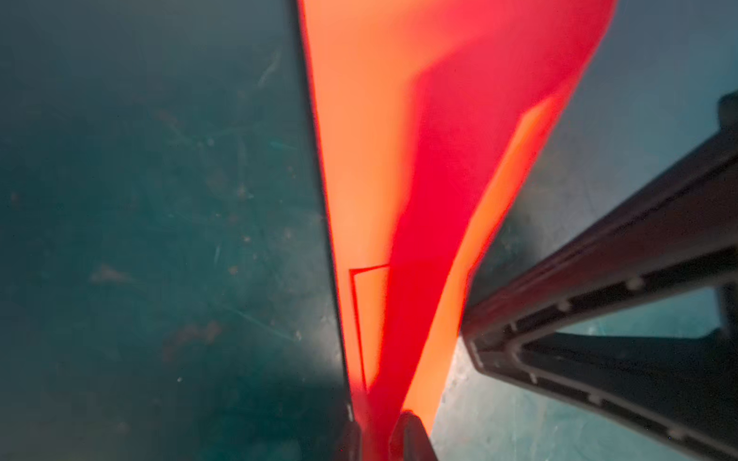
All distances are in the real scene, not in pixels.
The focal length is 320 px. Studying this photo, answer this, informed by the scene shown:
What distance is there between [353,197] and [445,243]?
33 millimetres

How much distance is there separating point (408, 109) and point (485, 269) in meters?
0.06

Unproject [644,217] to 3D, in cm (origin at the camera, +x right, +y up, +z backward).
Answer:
(5.7, 0.3, -6.3)

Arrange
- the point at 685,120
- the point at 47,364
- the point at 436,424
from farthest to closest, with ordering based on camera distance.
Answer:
the point at 685,120 > the point at 436,424 > the point at 47,364

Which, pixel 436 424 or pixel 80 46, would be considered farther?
pixel 436 424

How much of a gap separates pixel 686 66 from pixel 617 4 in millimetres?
52

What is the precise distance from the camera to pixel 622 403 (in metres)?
0.07

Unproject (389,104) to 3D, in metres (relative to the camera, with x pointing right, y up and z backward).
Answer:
(0.007, 0.036, -0.097)

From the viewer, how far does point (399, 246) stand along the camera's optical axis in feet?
0.32

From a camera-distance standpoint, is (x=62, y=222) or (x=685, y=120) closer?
(x=62, y=222)

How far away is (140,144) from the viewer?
0.266 ft

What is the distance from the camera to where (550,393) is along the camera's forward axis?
8.3 centimetres

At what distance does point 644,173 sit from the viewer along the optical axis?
5.41 inches

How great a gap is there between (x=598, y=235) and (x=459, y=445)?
0.272 ft

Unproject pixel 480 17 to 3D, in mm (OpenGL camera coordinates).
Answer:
(38, 68, -106)

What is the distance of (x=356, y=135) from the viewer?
0.310 feet

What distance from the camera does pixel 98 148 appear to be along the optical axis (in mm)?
79

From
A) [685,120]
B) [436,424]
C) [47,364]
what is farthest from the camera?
[685,120]

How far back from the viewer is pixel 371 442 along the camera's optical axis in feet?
0.31

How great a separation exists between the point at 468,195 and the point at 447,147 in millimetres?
16

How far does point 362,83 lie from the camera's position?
0.10 metres

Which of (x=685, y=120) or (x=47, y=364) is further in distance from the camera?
(x=685, y=120)

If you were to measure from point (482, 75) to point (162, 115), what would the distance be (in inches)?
3.81
